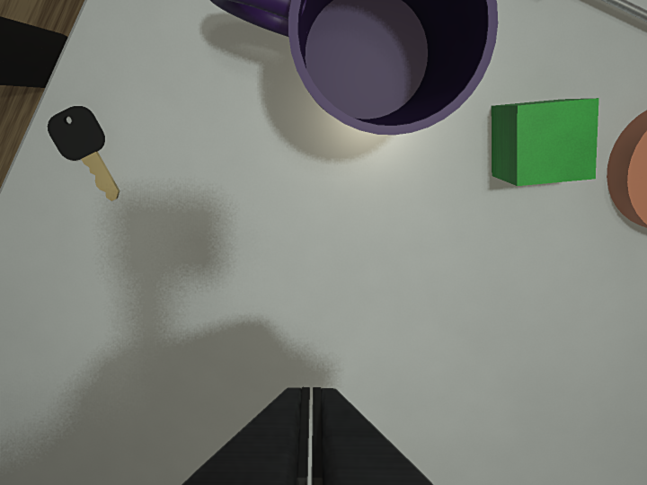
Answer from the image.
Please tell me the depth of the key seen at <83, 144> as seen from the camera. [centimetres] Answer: 26 centimetres
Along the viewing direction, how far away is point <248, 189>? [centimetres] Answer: 27 centimetres
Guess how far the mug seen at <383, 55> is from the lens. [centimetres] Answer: 25 centimetres
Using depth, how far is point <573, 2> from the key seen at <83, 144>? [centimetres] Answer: 25 centimetres
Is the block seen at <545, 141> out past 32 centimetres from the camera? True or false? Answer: false
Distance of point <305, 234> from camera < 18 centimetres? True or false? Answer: false
